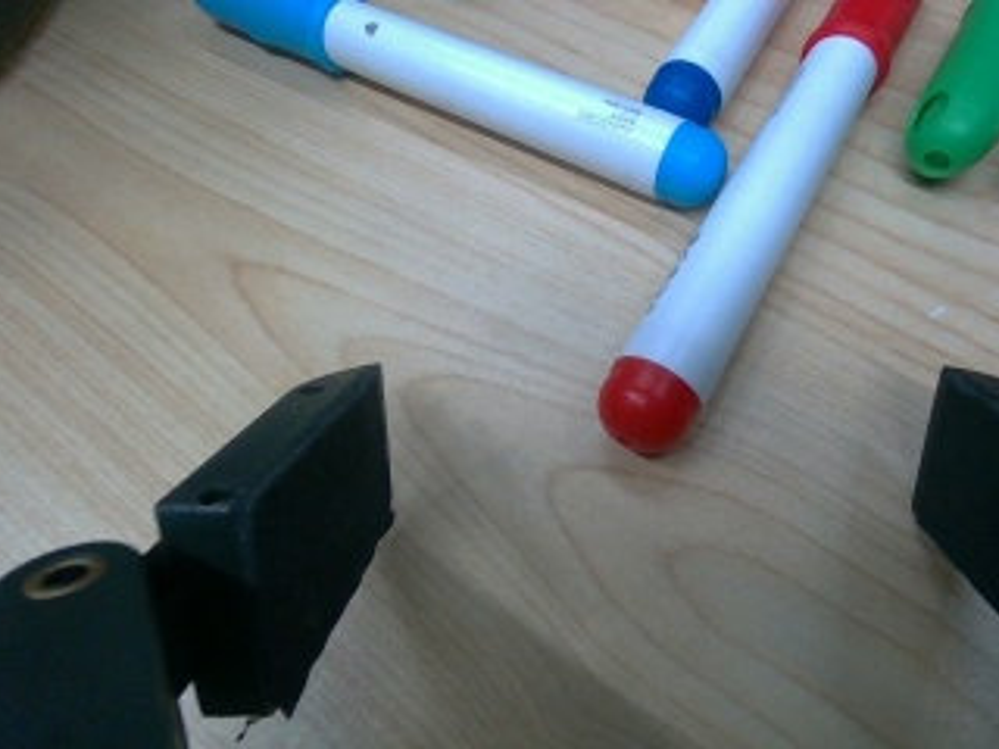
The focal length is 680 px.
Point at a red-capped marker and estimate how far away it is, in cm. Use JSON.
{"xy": [657, 388], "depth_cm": 9.9}
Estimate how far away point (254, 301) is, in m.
0.126
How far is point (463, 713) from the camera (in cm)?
9.2
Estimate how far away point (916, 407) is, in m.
0.110
